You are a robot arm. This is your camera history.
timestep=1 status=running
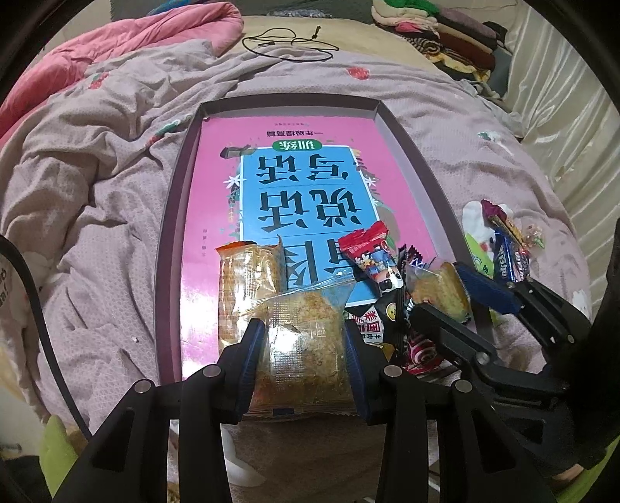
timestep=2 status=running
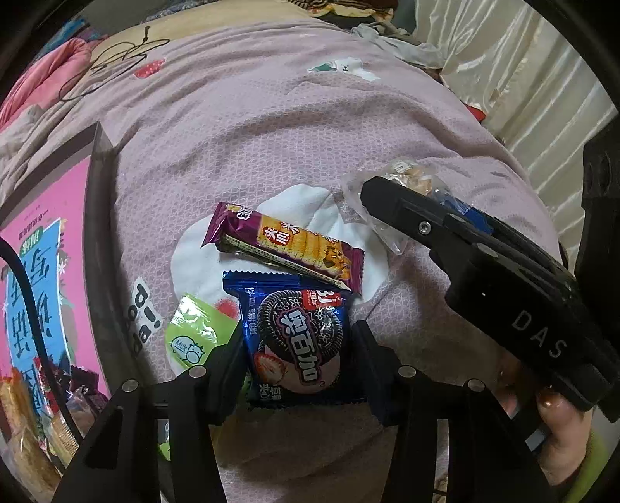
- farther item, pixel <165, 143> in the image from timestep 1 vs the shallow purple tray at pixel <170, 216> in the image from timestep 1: pixel <165, 143> in the image from timestep 1
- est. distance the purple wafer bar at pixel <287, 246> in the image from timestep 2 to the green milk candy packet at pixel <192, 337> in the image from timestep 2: 70 millimetres
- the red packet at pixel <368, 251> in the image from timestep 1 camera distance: 159 millimetres
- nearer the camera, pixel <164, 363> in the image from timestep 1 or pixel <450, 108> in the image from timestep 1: pixel <164, 363> in the image from timestep 1
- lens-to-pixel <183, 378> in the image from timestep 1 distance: 127 millimetres
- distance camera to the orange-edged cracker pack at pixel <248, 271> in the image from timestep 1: 141 millimetres
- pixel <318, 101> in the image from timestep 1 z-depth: 243 millimetres
